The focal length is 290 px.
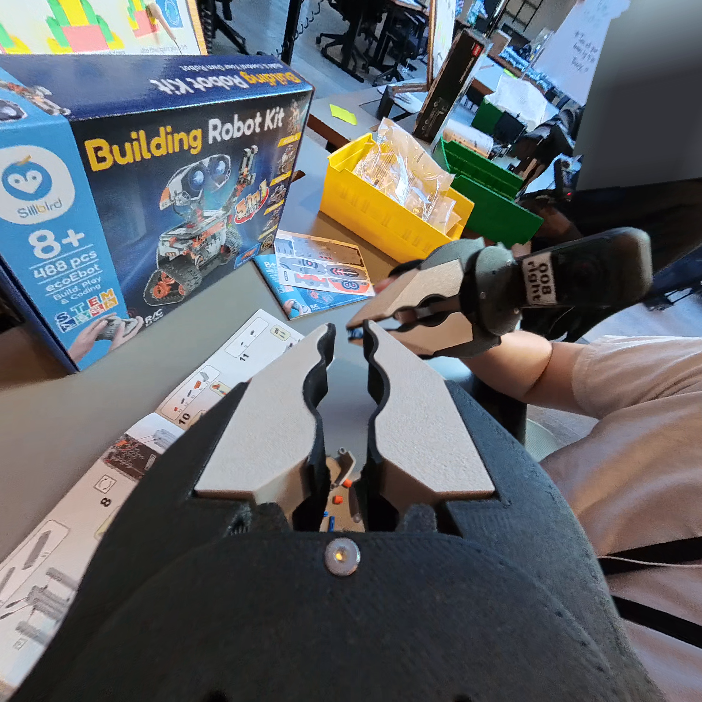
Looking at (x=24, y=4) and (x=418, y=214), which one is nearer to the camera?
(x=24, y=4)

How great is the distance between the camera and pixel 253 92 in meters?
0.259

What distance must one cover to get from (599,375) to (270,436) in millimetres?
449

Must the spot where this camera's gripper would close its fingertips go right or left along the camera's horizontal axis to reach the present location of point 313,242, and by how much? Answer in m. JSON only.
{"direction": "left", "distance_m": 0.067}

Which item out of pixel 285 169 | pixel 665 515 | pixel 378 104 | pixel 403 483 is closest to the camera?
pixel 403 483

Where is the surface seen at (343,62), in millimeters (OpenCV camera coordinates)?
(-93, -3414, 3488)

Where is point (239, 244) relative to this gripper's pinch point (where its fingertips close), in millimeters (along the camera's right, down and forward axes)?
(-148, -128, 241)

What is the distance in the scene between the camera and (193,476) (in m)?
0.067

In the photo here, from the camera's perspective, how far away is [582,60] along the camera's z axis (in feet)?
8.191

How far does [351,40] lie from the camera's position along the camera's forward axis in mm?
3371

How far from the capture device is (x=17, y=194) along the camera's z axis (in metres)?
0.162

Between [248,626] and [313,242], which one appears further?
[313,242]

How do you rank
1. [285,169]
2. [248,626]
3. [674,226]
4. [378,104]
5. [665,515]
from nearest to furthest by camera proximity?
[248,626], [665,515], [285,169], [674,226], [378,104]

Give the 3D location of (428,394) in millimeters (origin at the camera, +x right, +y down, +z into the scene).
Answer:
(24, 13, 90)

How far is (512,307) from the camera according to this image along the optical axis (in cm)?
24.6

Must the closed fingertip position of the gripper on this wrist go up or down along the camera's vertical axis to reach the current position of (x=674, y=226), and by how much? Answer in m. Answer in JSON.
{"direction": "up", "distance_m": 0.300}

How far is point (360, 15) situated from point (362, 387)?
4665mm

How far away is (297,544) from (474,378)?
505 millimetres

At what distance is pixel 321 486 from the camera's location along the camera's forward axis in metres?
0.322

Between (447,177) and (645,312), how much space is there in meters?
3.781

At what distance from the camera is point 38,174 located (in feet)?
0.537

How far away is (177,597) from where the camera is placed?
0.046 m

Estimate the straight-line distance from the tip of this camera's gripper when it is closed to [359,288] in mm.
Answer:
378

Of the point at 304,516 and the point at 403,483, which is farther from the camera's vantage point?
the point at 304,516

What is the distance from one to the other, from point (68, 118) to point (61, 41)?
0.510 ft

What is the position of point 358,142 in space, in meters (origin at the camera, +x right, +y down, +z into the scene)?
(0.015, -0.428, 0.603)

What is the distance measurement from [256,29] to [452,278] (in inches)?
175.29
